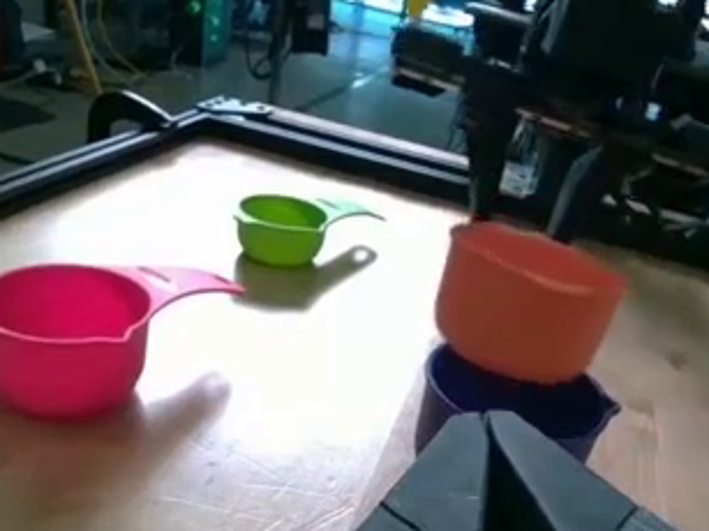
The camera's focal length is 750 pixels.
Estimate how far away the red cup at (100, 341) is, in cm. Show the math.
Real span ≈ 7.3 cm
Endpoints: (100, 268), (100, 412)
Span in the image = 412 - 268 = 144 px
Depth = focal length * real span / span in the image = 750 * 7.3 / 144 = 38.0 cm
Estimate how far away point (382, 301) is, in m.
0.530
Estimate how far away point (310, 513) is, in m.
0.325
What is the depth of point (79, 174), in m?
0.609
